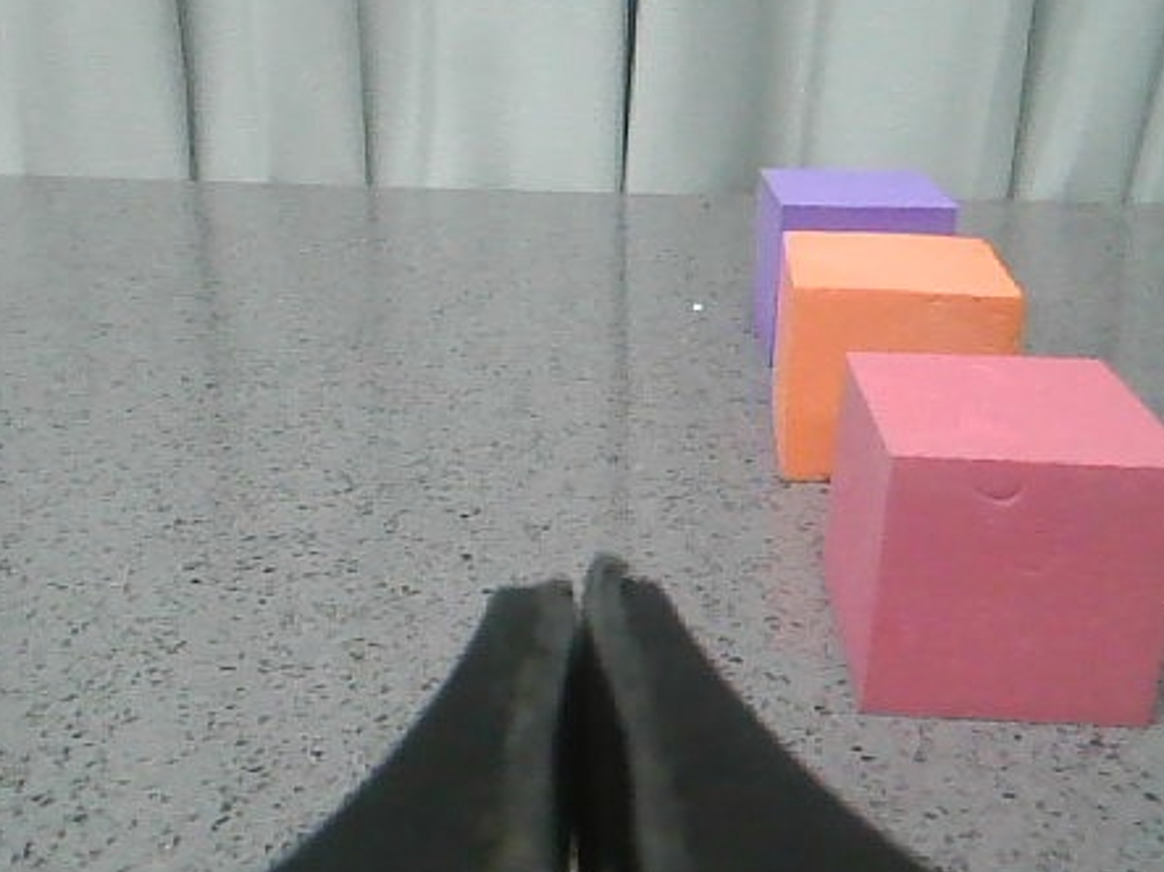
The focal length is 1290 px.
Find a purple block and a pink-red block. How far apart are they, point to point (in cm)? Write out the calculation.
Purple block: pixel (797, 198), depth ≈ 46.3 cm
Pink-red block: pixel (1012, 500), depth ≈ 25.6 cm
Offset across the image ≈ 8.8 cm
Depth offset = 46.3 − 25.6 = 20.7 cm
Total distance = √(offset across the image² + depth offset²) = √(8.8² + 20.7²) = 22.5 cm
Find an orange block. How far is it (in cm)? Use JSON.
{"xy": [863, 290], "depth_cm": 36.0}
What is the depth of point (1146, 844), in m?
0.241
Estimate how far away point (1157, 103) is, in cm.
69.0
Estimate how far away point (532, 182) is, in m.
0.725
